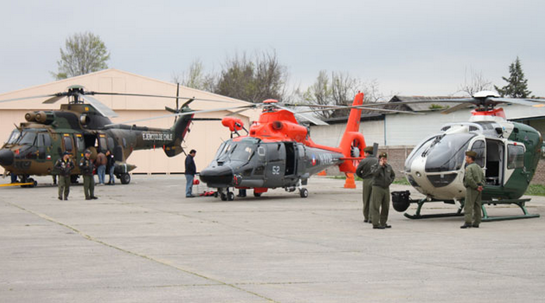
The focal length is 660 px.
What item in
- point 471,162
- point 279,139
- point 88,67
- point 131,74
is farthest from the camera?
point 88,67

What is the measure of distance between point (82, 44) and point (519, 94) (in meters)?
46.7

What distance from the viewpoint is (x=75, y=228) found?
1285 cm

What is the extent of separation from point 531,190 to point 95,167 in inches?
705

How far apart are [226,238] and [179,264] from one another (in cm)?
281

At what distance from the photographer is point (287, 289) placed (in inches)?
271

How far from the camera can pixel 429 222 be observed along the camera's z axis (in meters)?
14.2

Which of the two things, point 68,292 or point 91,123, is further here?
point 91,123

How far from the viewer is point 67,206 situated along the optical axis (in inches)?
714

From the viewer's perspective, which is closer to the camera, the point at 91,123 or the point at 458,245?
the point at 458,245

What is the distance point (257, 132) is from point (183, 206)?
4267mm

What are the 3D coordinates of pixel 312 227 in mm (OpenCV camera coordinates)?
(800, 1519, 13086)

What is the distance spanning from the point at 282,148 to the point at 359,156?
15.5 feet

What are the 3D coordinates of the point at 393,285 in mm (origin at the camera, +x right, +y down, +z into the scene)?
(1300, 1442, 7059)

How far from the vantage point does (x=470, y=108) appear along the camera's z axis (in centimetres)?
3512

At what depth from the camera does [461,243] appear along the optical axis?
1055cm

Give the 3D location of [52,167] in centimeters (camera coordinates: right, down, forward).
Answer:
(-903, 65, 2698)

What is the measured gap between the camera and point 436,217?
590 inches

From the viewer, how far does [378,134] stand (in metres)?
42.4

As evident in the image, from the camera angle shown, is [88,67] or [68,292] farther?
[88,67]

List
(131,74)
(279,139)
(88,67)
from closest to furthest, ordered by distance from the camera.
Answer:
(279,139) → (131,74) → (88,67)

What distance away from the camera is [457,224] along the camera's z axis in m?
13.7

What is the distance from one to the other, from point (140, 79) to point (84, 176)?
24.0 m
